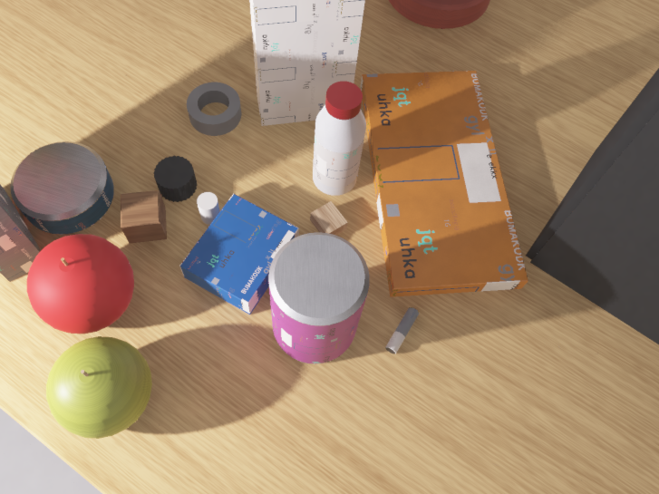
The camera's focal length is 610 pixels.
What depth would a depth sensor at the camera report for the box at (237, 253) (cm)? 54.0
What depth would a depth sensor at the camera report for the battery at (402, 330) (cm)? 53.6
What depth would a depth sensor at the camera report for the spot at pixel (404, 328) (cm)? 53.6
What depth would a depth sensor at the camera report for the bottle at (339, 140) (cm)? 52.4
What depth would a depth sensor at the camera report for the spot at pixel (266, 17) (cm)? 50.6
